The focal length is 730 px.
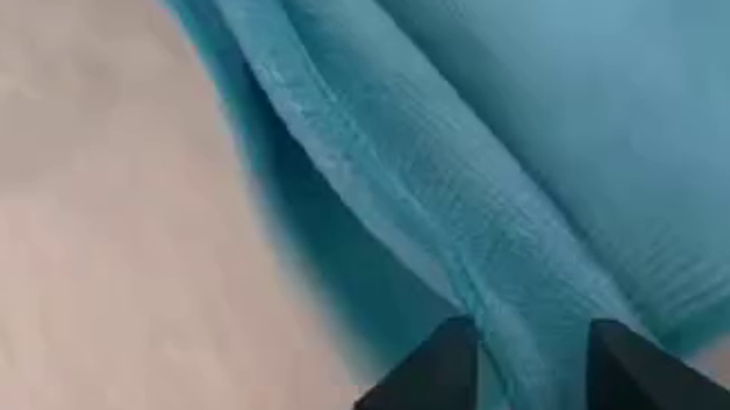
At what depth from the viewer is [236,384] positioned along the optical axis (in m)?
0.171

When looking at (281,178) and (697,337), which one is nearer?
(697,337)

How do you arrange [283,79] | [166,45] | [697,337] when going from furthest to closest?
[166,45], [283,79], [697,337]

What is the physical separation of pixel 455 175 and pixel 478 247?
0.014 metres

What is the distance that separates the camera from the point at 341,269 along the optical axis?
16.1cm

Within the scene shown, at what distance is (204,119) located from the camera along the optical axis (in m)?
0.179

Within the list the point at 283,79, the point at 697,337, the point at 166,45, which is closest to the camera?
the point at 697,337

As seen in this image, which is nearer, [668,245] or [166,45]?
[668,245]

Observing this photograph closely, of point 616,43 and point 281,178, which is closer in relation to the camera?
point 616,43

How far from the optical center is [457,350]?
0.294ft

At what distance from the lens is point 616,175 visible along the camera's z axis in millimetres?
134

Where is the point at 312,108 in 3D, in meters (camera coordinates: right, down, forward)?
(-0.010, -0.019, 0.148)

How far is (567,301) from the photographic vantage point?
4.87 inches

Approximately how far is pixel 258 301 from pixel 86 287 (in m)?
0.049

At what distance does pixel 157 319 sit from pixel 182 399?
2.0cm

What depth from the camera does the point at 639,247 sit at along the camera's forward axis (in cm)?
13.0

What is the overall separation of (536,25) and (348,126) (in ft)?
0.140

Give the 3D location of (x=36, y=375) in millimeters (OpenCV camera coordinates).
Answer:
(-82, 43, 196)

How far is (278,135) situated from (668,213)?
0.086m

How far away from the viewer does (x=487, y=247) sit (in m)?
0.130

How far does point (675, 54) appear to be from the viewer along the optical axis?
0.132 meters

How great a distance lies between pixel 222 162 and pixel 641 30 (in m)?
0.098

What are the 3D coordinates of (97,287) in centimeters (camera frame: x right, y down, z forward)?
(-6.5, 2.1, 19.0)
